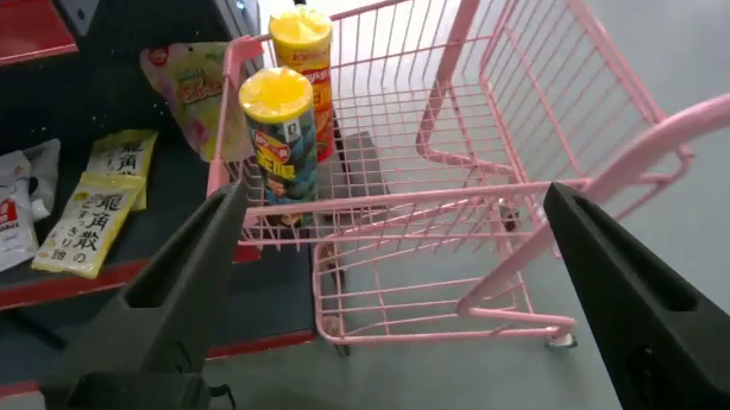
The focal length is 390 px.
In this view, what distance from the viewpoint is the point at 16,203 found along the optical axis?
2.182 feet

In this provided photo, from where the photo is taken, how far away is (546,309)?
105.3 centimetres

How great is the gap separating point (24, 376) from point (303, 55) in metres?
1.109

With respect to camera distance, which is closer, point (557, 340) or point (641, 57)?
point (557, 340)

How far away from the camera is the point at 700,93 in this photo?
1398 millimetres

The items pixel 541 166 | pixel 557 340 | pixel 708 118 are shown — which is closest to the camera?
pixel 708 118

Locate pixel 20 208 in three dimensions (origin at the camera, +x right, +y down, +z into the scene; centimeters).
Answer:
(-58.8, 0.6, 66.4)

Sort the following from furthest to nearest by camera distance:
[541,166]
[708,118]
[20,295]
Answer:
[541,166]
[20,295]
[708,118]

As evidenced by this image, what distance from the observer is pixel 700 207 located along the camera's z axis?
3.824ft

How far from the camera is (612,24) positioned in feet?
5.303

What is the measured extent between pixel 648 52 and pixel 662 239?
2.701ft

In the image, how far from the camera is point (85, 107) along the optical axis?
0.714m

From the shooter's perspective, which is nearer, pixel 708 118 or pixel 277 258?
pixel 708 118

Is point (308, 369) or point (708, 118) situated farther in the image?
point (308, 369)

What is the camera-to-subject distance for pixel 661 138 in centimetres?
29.2

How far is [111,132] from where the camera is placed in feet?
2.513

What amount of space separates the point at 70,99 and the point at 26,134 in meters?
0.142

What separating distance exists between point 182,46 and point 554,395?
1.086 m

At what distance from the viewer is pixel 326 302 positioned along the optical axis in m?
1.011

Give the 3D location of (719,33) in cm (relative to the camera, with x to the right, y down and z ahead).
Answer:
(137.8, -66.6, 153.7)

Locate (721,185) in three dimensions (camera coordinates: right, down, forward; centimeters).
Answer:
(107.8, -5.8, 119.1)

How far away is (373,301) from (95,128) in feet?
2.437

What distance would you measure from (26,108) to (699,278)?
5.276 feet
